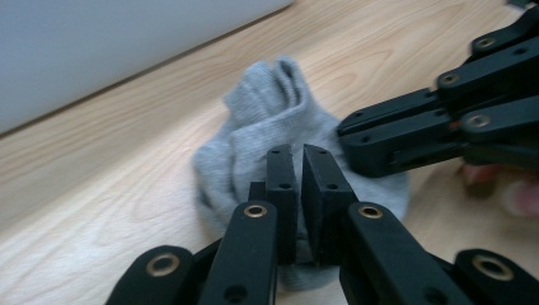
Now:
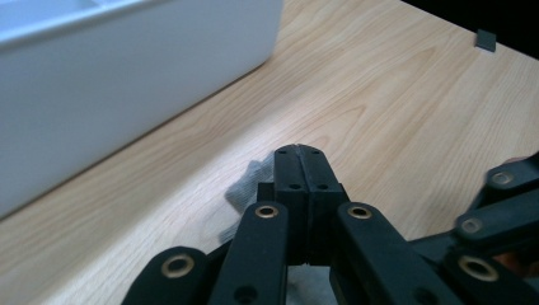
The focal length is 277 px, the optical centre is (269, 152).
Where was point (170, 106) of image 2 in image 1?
[201, 30]
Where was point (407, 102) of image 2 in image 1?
[435, 50]
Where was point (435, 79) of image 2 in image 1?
[464, 32]
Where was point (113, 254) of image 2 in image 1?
[148, 157]
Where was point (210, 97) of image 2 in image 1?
[237, 31]
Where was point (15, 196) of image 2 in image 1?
[55, 95]
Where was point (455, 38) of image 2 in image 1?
out of view
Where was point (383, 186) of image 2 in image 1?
hidden
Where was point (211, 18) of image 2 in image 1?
out of view
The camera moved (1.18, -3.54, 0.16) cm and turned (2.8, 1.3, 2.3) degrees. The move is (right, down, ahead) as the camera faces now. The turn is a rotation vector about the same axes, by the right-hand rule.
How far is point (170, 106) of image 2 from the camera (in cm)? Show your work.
Match in image 1: (201, 30)
Lens distortion: small
With the camera's turn undone = (201, 30) rotated by (-2.8, -1.3, -2.3) degrees = (191, 48)
Shift in y = 48 - 106 = -58 px
Pixels from centre = 48 - 152 = -104 px
Depth = (focal length * move down - pixels from centre * move ahead) / shift = (277 * (-3.54) - (-104) * 0.16) / (-58) = (-980.58 - (-16.64)) / (-58) = -963.94 / (-58) = 16.6 cm
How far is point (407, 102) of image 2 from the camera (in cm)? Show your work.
Match in image 1: (435, 50)
Lens distortion: small
With the camera's turn undone = (435, 50) rotated by (-2.8, -1.3, -2.3) degrees = (420, 60)
Shift in y = 60 - 102 = -42 px
Pixels from centre = 60 - 152 = -92 px
Depth = (focal length * move down - pixels from centre * move ahead) / shift = (277 * (-3.54) - (-92) * 0.16) / (-42) = (-980.58 - (-14.72)) / (-42) = -965.86 / (-42) = 23.0 cm
